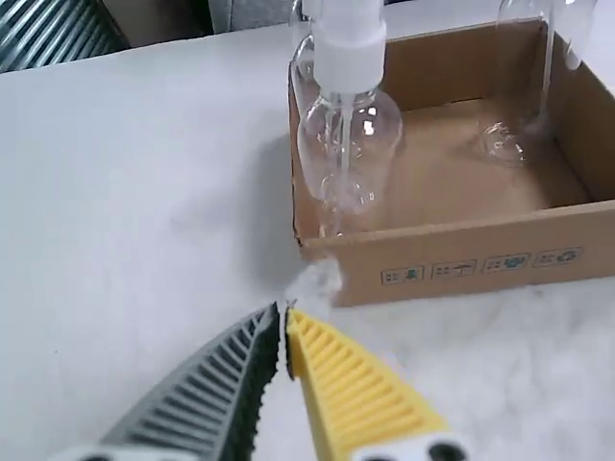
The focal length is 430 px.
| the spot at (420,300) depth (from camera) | 21 cm |
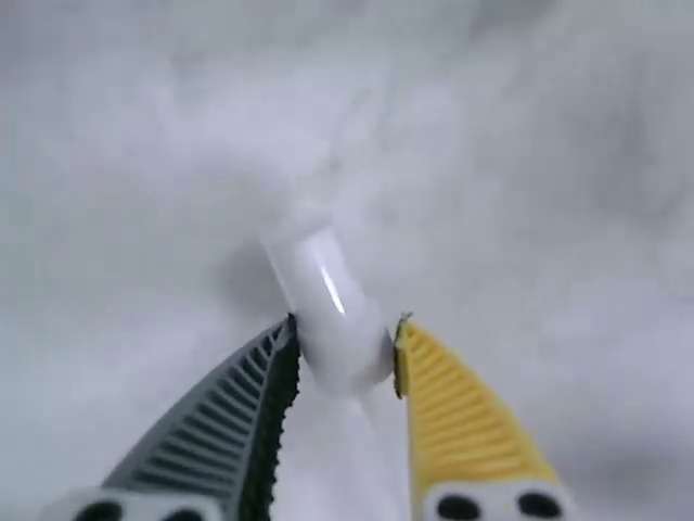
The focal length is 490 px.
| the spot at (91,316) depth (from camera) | 15 cm |
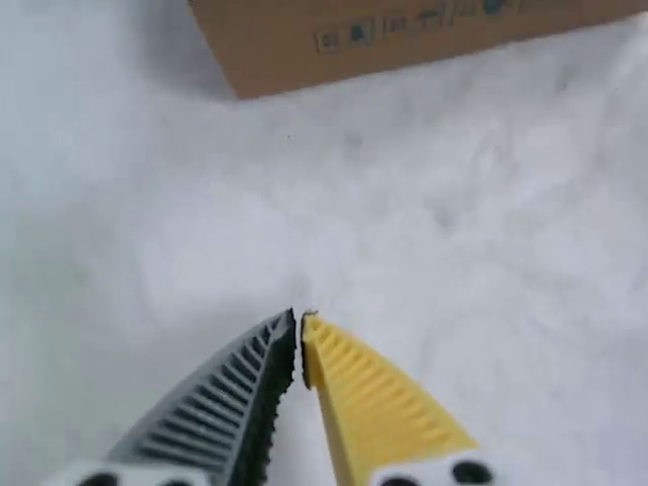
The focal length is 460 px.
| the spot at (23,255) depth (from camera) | 16 cm |
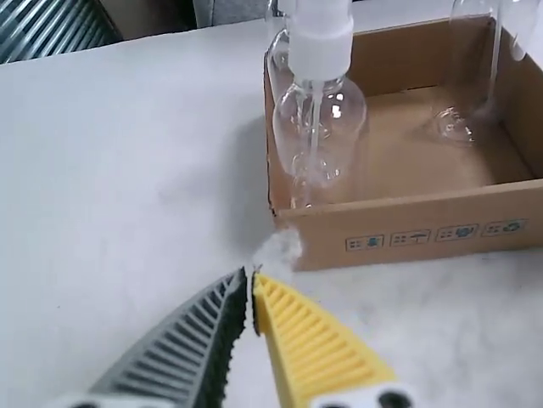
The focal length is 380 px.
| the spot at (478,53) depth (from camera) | 25 cm |
